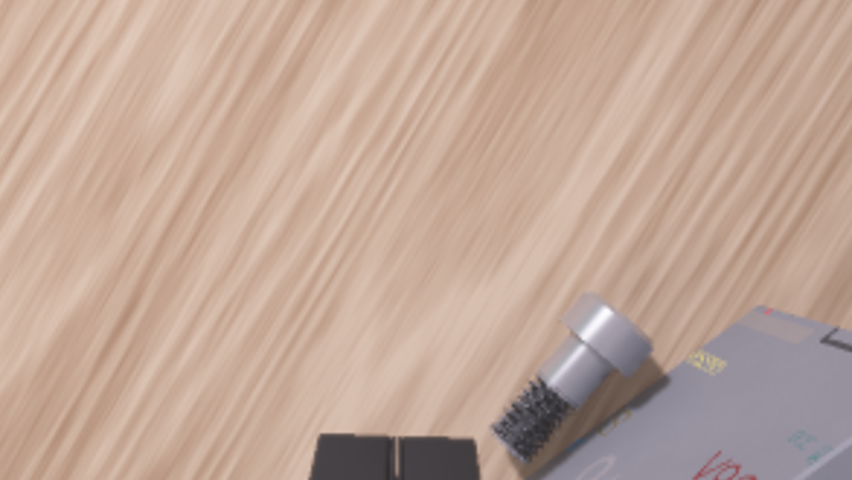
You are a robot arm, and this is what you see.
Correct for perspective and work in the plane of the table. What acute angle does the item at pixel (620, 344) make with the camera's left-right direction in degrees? 49
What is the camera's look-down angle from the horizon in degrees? 88
